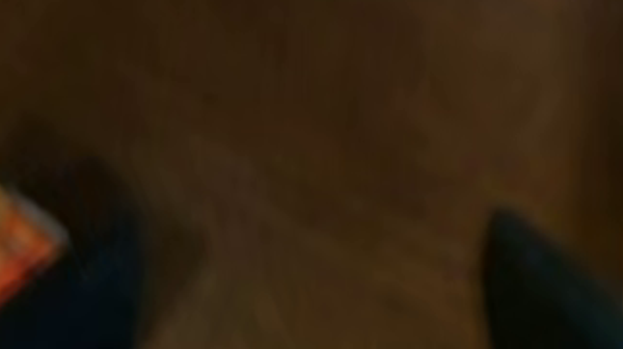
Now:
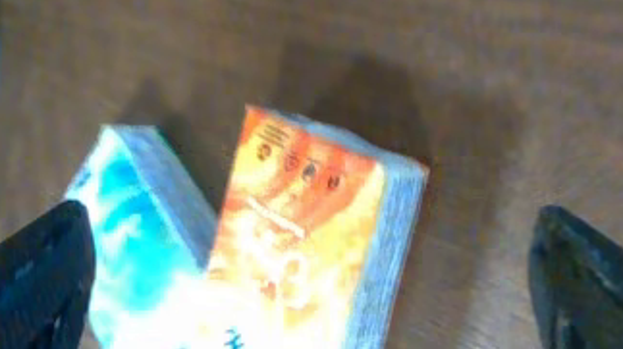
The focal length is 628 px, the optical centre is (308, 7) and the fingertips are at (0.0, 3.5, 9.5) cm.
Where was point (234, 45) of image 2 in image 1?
out of view
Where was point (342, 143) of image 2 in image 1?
[48, 232]
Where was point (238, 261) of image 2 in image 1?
out of view
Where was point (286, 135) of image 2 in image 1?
out of view
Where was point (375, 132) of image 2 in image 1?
[80, 226]
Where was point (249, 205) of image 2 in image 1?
out of view
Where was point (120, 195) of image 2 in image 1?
out of view
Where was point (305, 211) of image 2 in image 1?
out of view
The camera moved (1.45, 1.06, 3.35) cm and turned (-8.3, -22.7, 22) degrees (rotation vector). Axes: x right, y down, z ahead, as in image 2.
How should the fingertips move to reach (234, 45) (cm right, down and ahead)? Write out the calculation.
Match in image 1: out of view, so can't triangulate
Estimated depth ≈ 23.2 cm
Right of the camera = (x − centre x) × depth / focal length = (234 − 308) × 23.2 / 628 = -2.7 cm
Down from the camera = (y − centre y) × depth / focal length = (45 − 7) × 23.2 / 628 = 1.4 cm
Offset = (right, down, depth) − fingertips = (-2.7, 1.4, 23.2) − (0.0, 3.5, 9.5) = (-2.7, -2.1, 13.7) cm
Between the fingers? no
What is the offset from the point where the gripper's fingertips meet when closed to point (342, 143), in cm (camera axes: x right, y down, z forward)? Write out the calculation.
Match in image 1: (48, 232)
Lens distortion: small
Without the rotation = (48, 232) rotated by (8.3, 22.7, -22) degrees = (385, 153)
Parallax in x = 385 − 342 = 43 px
Pixels from centre = 385 − 308 = 77 px
Depth = (focal length × move right − pixels from centre × move ahead) / parallax = (628 × 1.45 − 77 × 3.35) / 43 = (910.6 − 257.95) / 43 = 652.65 / 43 = 15.2 cm
Right of the camera = (x − centre x) × depth / focal length = (342 − 308) × 15.2 / 628 = 0.8 cm
Down from the camera = (y − centre y) × depth / focal length = (143 − 7) × 15.2 / 628 = 3.3 cm
Offset = (right, down, depth) − fingertips = (0.8, 3.3, 15.2) − (0.0, 3.5, 9.5) = (0.8, -0.2, 5.7) cm
Between the fingers? no
